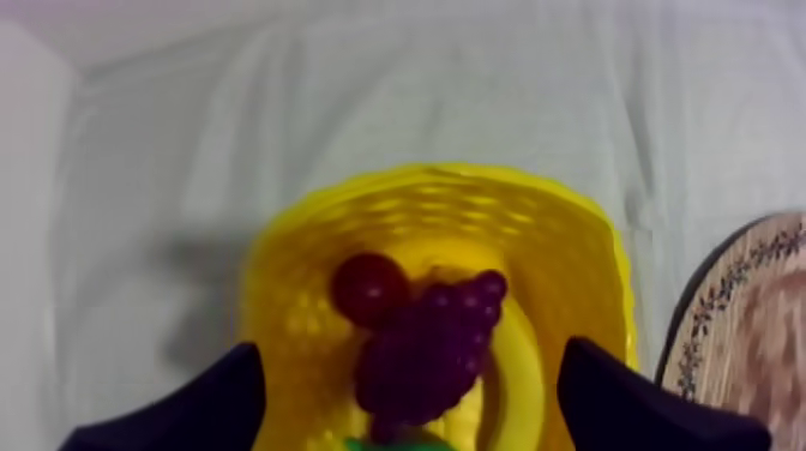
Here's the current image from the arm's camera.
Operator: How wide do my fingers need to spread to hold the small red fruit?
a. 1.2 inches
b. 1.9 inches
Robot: b.
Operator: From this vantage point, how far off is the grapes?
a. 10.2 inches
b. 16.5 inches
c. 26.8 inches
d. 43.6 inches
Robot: a.
